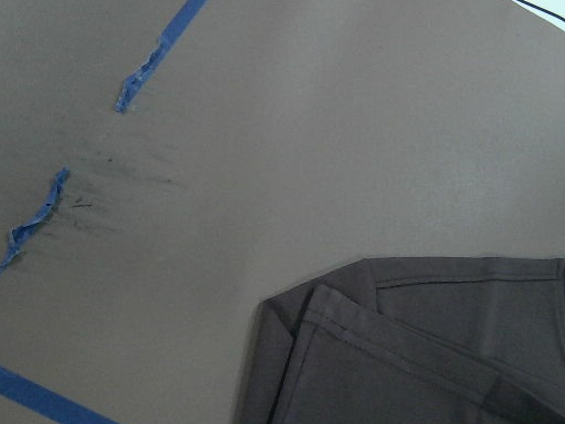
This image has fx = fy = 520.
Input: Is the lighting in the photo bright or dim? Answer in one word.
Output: Dim
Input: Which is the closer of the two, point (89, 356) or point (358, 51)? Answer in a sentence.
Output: Out of point (89, 356) and point (358, 51), closest to the camera is point (89, 356).
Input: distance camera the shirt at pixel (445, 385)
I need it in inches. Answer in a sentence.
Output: From the lens, the shirt at pixel (445, 385) is about 10.9 in away.
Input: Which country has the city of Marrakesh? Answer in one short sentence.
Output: Marrakesh is in Morocco.
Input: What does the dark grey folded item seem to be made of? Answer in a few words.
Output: Woven fabric
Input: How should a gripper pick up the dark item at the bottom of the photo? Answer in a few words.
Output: Pinch a folded edge gently
